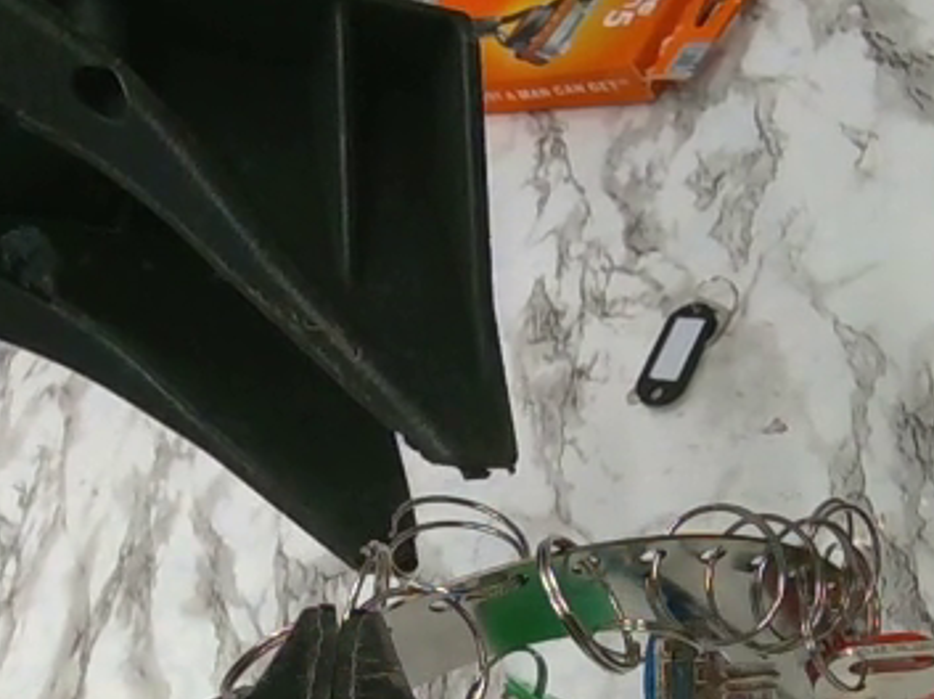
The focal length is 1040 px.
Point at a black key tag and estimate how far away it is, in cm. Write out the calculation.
Pixel: (689, 332)
Opposite edges: (647, 406), (705, 302)
Apparent span = √((705 − 647)² + (406 − 302)²) = 119 px
Actual span ≈ 4.9 cm
Distance from the camera = focal length × actual span / apparent span = 1040 × 4.9 / 119 = 42.8 cm
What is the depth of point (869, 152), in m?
0.41
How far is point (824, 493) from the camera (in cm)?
35.7
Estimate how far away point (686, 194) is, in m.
0.46
